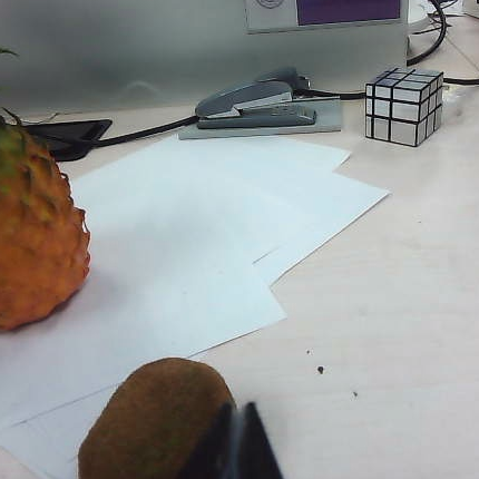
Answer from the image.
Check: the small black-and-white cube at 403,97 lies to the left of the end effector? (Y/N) N
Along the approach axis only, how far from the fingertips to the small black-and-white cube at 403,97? 40.9 centimetres
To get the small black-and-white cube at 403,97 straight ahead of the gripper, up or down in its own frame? down
